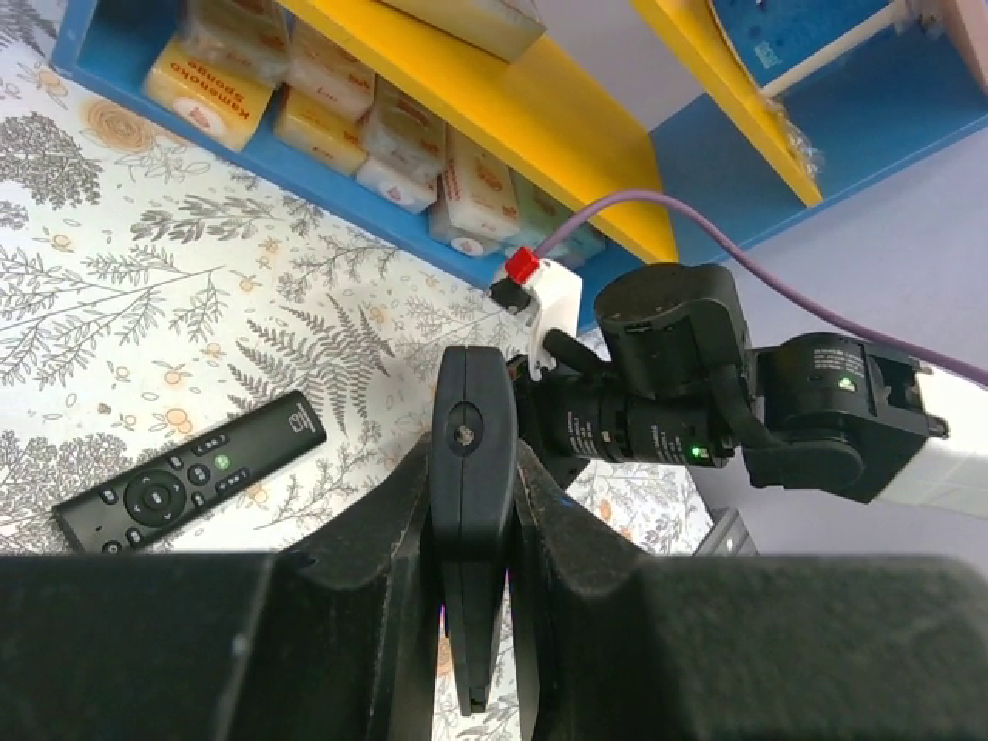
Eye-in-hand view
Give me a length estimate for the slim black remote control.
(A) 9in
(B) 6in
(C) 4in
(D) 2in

B

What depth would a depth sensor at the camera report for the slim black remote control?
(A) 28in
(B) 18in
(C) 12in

C

